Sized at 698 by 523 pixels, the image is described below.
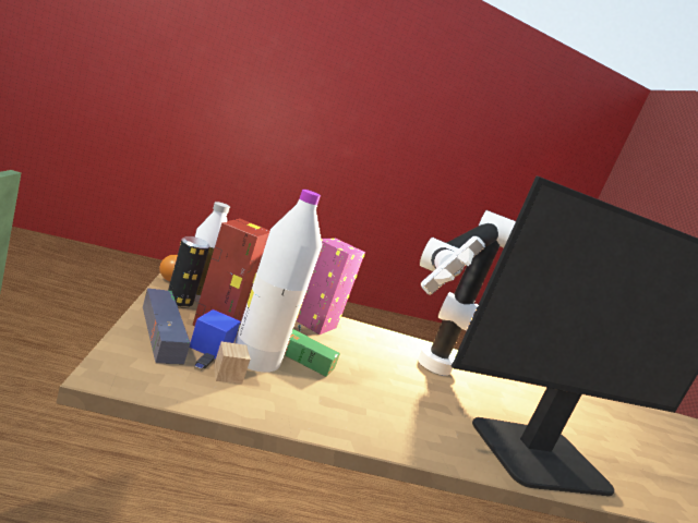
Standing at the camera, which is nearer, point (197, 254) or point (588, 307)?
point (588, 307)

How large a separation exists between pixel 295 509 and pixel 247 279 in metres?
1.22

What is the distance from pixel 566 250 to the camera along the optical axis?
719 mm

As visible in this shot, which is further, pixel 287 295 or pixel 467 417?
pixel 467 417

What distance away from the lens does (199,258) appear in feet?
2.97

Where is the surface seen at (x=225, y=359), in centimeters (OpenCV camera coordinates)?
(-19.0, 15.0, 73.3)

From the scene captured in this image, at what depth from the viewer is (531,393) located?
113.2 cm

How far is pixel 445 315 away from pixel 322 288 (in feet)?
0.89

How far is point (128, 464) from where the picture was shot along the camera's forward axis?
165.0 cm

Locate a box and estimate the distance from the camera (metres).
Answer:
(329,286), 1.012 metres

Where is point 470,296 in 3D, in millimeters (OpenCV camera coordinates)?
(261, 76, 1025)

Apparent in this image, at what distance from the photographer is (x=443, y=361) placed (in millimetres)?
1041

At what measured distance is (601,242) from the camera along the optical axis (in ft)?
2.40

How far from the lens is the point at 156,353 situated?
733 millimetres

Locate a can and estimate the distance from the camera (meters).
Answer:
(188, 270), 0.905 meters

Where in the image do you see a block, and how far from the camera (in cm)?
(231,363), 73.9 cm

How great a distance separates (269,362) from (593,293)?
54.0cm

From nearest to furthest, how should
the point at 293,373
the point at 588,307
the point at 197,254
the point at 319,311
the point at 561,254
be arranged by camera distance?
the point at 561,254
the point at 588,307
the point at 293,373
the point at 197,254
the point at 319,311

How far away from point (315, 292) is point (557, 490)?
57.2 cm

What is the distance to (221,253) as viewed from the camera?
84.2cm
